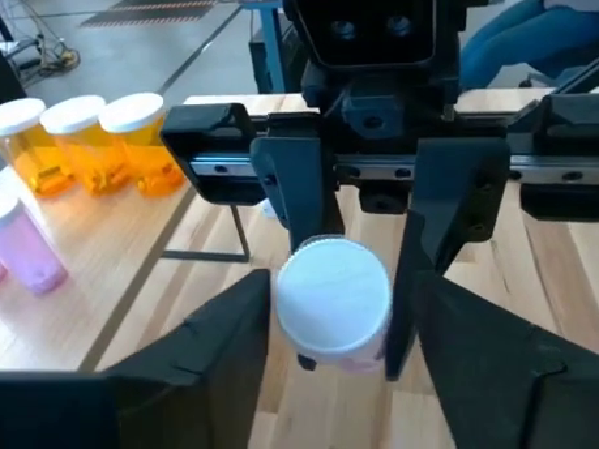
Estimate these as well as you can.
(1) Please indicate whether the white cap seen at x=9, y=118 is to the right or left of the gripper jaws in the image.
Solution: left
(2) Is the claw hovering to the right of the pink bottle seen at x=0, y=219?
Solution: yes
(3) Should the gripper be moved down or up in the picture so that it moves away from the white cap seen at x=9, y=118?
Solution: down
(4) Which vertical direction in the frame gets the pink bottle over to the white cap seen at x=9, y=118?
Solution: up
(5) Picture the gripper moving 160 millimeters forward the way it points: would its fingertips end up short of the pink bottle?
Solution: no
